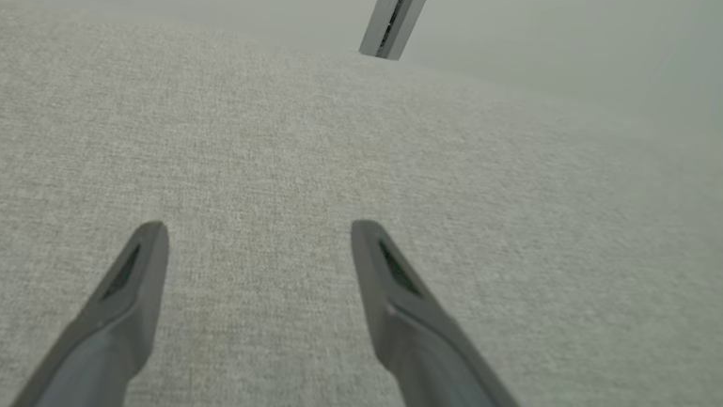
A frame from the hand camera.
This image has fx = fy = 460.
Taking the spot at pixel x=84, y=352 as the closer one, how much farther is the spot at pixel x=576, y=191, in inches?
Approx. 7.4in.
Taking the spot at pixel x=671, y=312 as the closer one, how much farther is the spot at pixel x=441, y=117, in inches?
Approx. 3.1in.
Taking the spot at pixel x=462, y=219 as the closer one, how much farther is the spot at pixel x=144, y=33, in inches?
Approx. 2.0in.
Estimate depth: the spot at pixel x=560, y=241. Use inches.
Approx. 8.4in.
